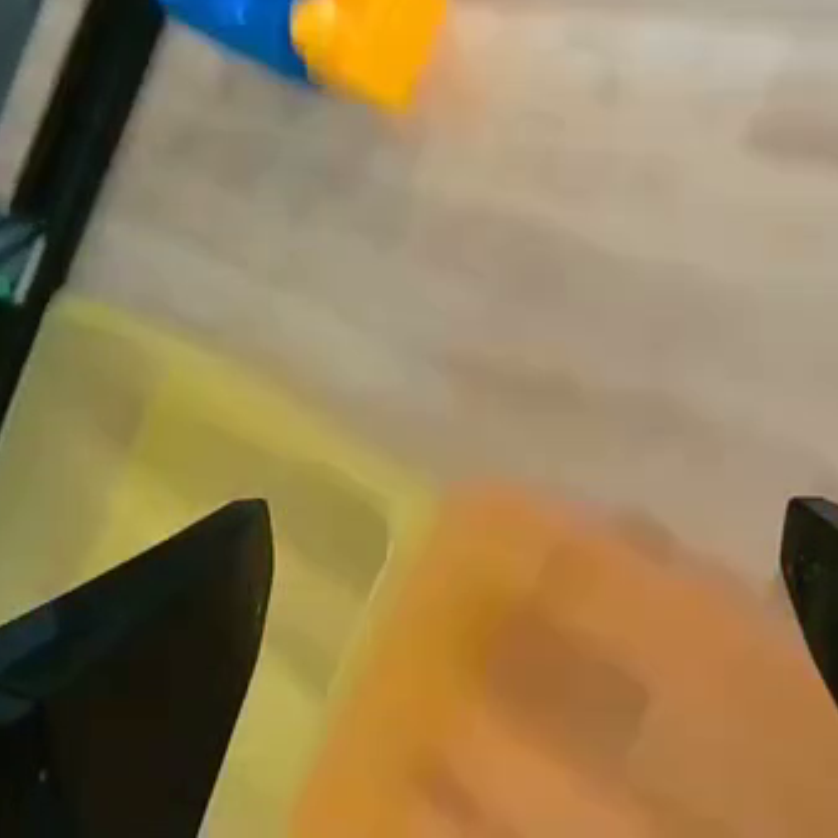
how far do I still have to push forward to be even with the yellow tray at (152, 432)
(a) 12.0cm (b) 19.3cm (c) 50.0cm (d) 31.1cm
(d) 31.1cm
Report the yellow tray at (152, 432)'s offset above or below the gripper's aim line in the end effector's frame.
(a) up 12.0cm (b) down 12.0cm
(b) down 12.0cm
